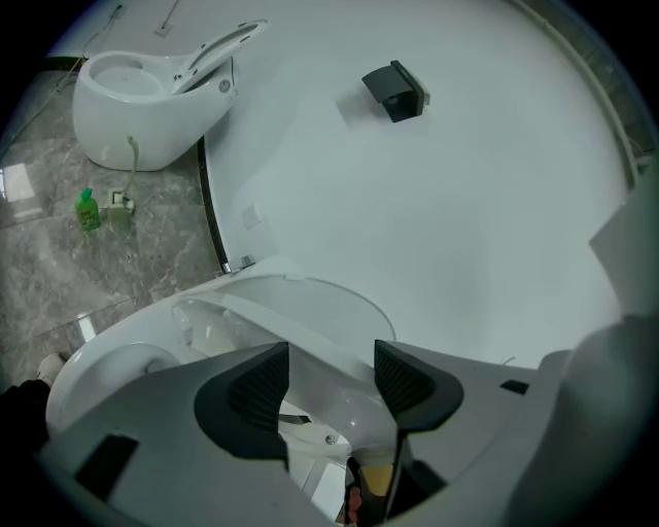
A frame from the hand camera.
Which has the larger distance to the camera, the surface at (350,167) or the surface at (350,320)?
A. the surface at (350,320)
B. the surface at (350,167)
B.
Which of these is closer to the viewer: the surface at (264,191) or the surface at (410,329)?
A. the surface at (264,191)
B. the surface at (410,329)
B.
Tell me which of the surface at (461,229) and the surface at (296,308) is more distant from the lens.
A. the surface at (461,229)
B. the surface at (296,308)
A.
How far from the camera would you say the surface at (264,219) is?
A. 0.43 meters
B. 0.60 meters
B.
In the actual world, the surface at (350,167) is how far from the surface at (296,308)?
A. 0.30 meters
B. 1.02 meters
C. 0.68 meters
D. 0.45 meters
D.
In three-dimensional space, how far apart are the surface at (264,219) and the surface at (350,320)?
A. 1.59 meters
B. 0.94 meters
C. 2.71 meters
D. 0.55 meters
D.
